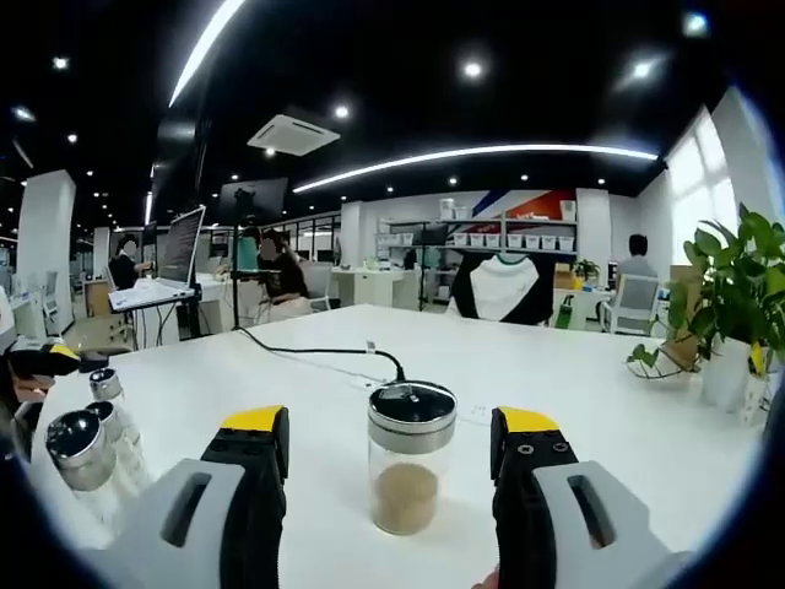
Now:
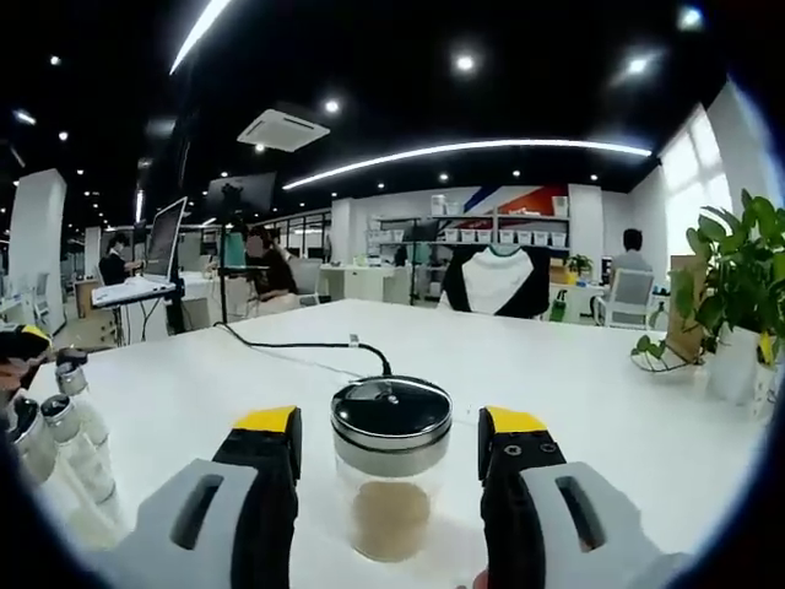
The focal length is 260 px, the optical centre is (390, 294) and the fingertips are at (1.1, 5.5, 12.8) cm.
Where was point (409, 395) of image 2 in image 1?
[425, 395]
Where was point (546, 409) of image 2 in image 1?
[552, 409]
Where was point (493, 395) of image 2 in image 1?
[499, 397]
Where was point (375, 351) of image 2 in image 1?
[391, 357]
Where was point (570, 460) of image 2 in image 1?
[583, 460]
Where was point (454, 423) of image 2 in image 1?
[459, 420]
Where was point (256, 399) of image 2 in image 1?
[268, 400]
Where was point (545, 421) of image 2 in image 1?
[556, 421]
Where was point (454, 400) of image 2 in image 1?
[458, 399]
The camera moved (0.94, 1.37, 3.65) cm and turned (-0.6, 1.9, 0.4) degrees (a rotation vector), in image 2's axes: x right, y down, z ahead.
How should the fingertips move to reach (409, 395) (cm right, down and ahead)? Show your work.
Same point in image 1: (425, 395)
Lens distortion: too large to triangulate
Depth ~ 11.0 cm
Right of the camera ~ 0.9 cm
Down from the camera ~ 4.6 cm
Offset = (right, down, depth) - fingertips = (0.9, 4.6, 11.0) - (1.1, 5.5, 12.8) = (-0.2, -0.9, -1.8) cm
Between the fingers? yes
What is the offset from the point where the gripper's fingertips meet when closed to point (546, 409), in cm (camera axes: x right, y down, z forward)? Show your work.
Same point in image 1: (552, 409)
Lens distortion: too large to triangulate
Depth ~ 26.9 cm
Right of the camera ~ 20.3 cm
Down from the camera ~ 15.0 cm
Offset = (right, down, depth) - fingertips = (20.3, 15.0, 26.9) - (1.1, 5.5, 12.8) = (19.2, 9.5, 14.1) cm
Between the fingers? no
